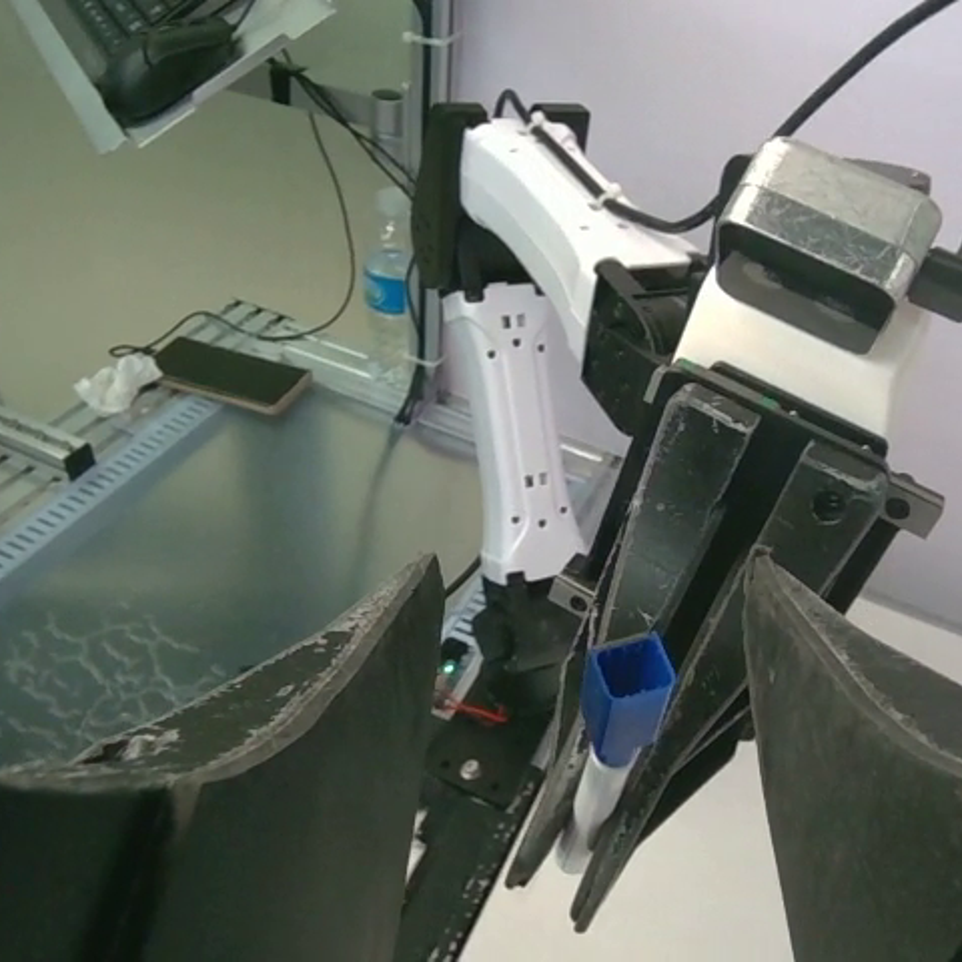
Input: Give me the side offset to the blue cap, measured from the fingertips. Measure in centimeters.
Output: 0.6 cm right
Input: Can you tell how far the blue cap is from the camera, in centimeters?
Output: 15.7 cm
